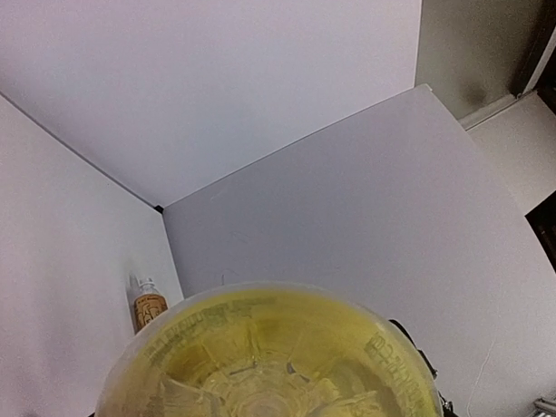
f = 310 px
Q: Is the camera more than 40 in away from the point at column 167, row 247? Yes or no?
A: no
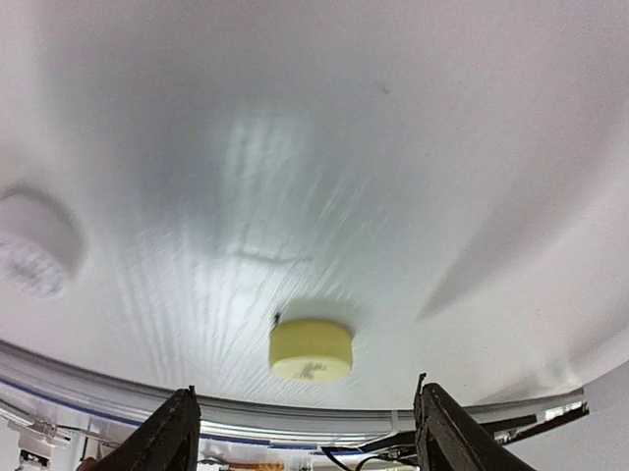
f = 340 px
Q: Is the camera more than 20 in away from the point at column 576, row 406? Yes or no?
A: no
